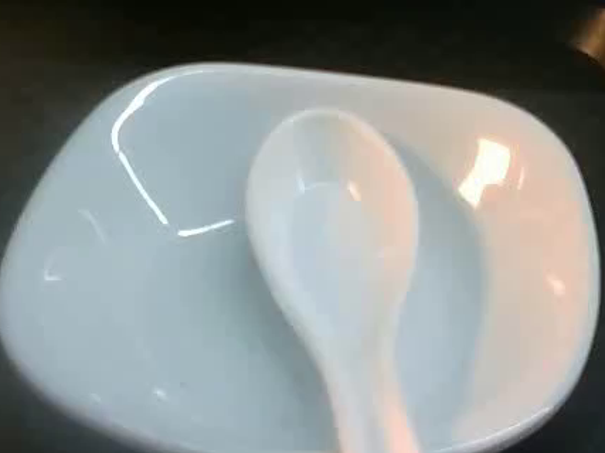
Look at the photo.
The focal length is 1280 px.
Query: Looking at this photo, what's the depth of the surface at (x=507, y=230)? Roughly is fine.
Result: 30cm.
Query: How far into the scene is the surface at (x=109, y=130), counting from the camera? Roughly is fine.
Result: 31cm.
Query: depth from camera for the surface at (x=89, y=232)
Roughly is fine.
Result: 30cm.
